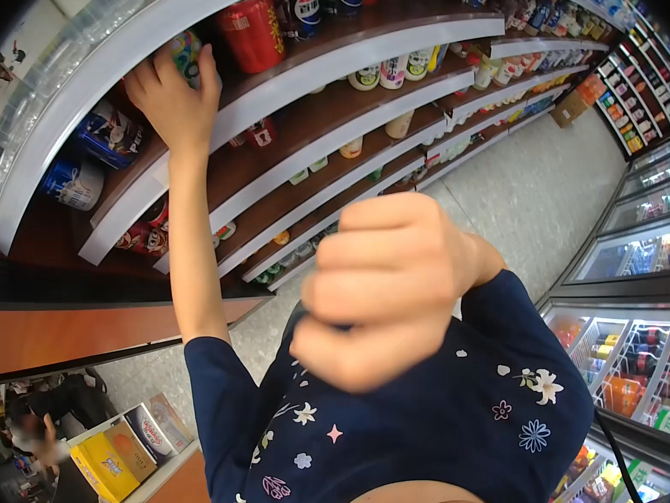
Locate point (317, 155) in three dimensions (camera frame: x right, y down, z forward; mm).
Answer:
(-34, -184, 478)

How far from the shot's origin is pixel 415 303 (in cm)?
8.9

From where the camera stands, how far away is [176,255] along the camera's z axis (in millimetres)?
258

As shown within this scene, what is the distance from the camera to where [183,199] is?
0.24m

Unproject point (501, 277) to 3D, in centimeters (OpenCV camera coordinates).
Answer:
(19.7, 2.7, 26.5)

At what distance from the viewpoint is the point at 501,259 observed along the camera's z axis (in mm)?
283

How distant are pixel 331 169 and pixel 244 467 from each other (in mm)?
725

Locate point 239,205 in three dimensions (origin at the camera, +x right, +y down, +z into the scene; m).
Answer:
(-0.184, -0.090, 0.477)

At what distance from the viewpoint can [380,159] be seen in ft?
2.56

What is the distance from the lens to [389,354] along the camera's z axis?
0.08 metres

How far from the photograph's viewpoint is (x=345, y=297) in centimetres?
8.8

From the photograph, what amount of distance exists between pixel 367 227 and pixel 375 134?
0.71 meters

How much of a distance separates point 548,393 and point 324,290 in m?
0.20

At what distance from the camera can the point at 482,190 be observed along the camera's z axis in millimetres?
1548

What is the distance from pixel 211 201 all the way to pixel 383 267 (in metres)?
0.46

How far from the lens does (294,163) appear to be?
470 millimetres
